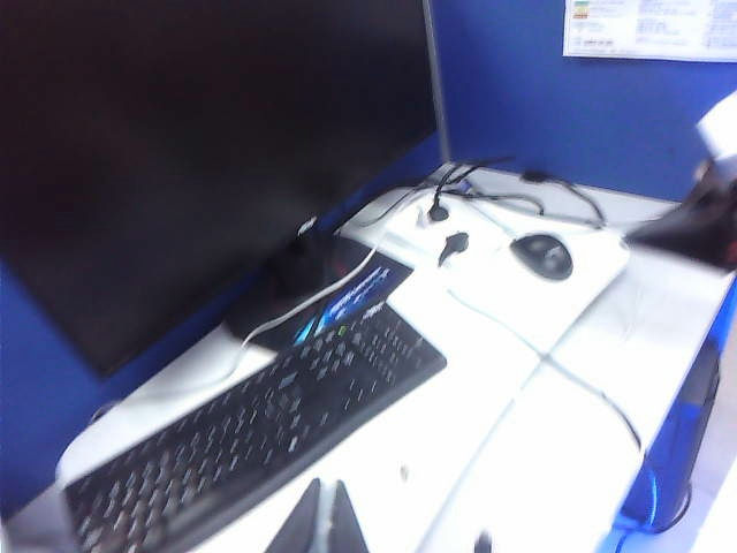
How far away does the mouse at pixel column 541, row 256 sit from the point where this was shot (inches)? Approximately 28.7 inches.
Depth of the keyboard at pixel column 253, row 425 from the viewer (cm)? Maybe 60.6 centimetres.
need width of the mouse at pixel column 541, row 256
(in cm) roughly 5.7 centimetres
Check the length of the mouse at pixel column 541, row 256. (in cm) around 8.5 centimetres
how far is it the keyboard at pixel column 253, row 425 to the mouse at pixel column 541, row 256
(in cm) I'd say 44.0 centimetres.
